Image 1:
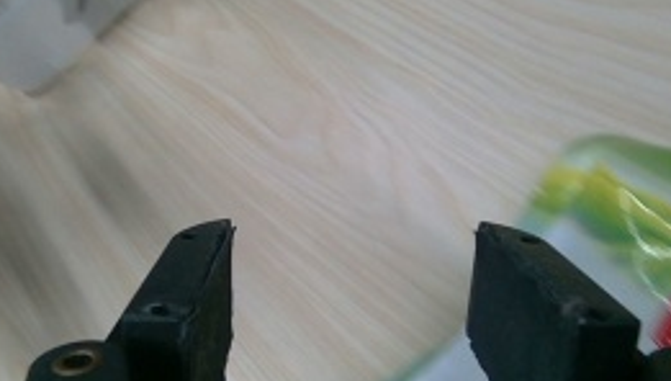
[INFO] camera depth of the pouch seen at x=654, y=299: 15.3 centimeters
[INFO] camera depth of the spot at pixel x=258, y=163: 25.4 centimeters
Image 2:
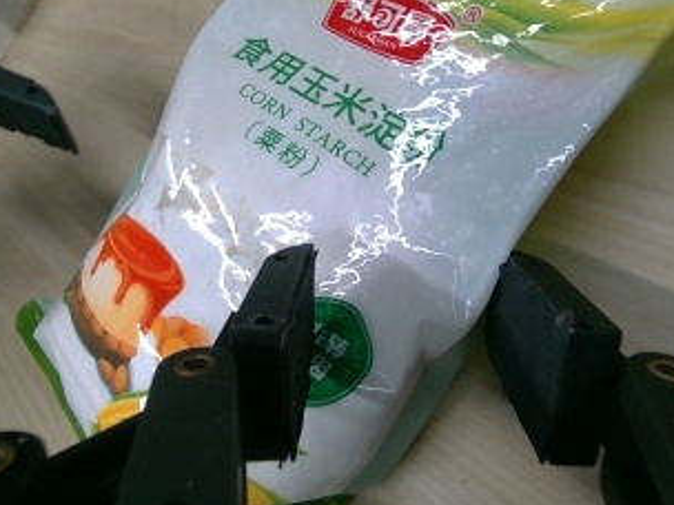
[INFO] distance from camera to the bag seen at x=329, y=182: 10.0 centimeters
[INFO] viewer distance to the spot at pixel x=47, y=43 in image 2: 31.6 centimeters
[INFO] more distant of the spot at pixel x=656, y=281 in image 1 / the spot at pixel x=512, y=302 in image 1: The spot at pixel x=656, y=281 in image 1
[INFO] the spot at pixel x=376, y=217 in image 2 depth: 9.5 centimeters
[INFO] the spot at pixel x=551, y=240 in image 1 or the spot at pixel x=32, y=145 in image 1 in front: The spot at pixel x=551, y=240 in image 1
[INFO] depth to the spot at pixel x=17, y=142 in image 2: 29.2 centimeters
